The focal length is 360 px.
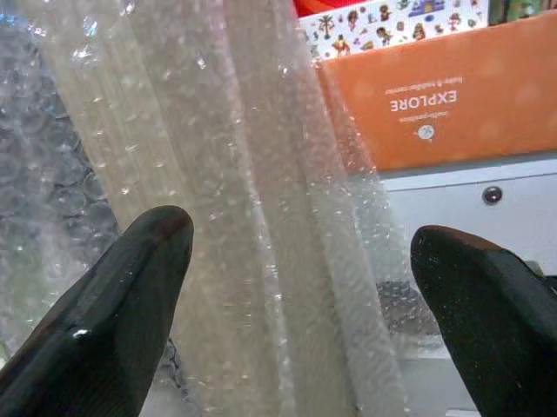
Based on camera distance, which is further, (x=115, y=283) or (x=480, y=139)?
(x=480, y=139)

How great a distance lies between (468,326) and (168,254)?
68 millimetres

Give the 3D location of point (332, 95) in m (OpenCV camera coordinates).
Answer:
(0.058, -0.126, 0.393)

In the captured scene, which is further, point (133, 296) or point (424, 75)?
point (424, 75)

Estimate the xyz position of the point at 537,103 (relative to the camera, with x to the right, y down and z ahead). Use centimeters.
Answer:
(26.4, -10.8, 36.1)

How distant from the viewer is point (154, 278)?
0.073 meters

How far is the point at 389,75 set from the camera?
1.236 feet

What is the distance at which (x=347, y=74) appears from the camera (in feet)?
1.259

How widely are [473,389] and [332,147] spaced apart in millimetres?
275

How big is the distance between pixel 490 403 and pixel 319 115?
0.279m

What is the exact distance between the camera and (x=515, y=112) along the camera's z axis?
14.52 inches

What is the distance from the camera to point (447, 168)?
1.365 ft

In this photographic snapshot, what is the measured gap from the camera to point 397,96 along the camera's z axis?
0.385 meters

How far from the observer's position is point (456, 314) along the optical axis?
8.1 cm

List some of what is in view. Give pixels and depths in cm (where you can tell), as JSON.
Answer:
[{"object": "bubble wrap", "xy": [175, 130]}, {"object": "orange box", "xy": [443, 96], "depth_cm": 37.6}]

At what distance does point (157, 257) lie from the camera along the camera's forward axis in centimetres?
7.3

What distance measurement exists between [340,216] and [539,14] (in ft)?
0.873

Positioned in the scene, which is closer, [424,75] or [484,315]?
[484,315]
